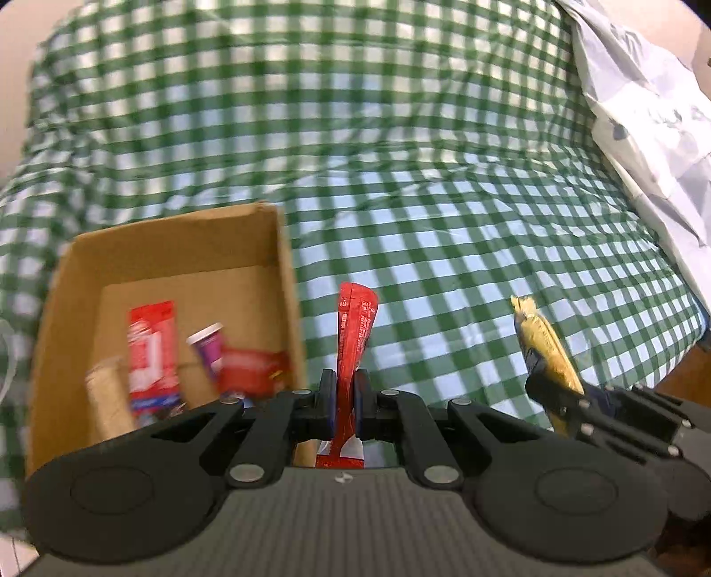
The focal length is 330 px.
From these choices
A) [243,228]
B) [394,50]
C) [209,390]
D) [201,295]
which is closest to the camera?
[209,390]

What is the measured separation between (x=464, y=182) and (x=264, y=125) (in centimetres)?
38.5

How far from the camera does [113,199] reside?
46.6cm

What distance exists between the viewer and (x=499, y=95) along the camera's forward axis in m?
0.573

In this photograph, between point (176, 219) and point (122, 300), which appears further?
point (122, 300)

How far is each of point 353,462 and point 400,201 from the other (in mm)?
469

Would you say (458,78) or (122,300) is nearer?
(122,300)

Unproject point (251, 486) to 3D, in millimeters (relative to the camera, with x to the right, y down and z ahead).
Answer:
(-18, 36, 54)

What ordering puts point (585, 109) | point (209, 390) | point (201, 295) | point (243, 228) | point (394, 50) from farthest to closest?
point (585, 109) > point (394, 50) > point (201, 295) > point (243, 228) > point (209, 390)

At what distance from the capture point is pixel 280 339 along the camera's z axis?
0.364m

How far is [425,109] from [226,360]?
0.572 meters

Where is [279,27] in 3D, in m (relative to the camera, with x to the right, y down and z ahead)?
(-0.112, -0.456, 0.414)

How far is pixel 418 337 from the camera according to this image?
0.404 metres

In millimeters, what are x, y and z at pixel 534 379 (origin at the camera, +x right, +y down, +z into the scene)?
(134, 59, 203)

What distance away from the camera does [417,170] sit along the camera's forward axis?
1.905 ft

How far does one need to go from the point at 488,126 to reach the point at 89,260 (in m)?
0.780

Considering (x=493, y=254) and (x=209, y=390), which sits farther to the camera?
(x=493, y=254)

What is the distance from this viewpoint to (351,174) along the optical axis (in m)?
0.560

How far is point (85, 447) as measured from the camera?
0.845 feet

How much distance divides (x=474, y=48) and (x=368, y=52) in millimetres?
233

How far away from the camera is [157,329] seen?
13.48 inches

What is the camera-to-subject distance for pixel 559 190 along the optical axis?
60.0 centimetres

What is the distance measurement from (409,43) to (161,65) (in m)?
0.448
